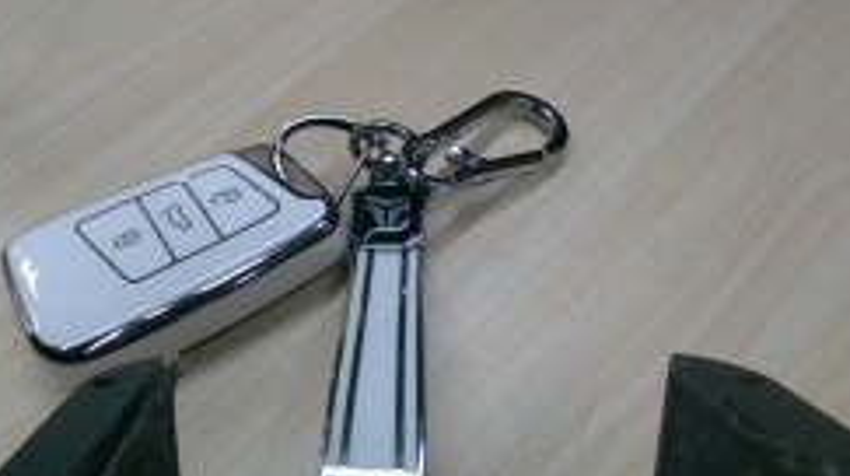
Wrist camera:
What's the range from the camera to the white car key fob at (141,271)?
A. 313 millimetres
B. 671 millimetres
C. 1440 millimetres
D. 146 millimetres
D
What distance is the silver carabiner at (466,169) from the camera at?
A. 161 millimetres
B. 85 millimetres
A
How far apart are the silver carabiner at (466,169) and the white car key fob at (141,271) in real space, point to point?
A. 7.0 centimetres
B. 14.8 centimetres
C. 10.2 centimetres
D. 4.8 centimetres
A
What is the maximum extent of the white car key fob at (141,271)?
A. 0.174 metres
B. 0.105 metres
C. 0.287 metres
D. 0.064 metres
D
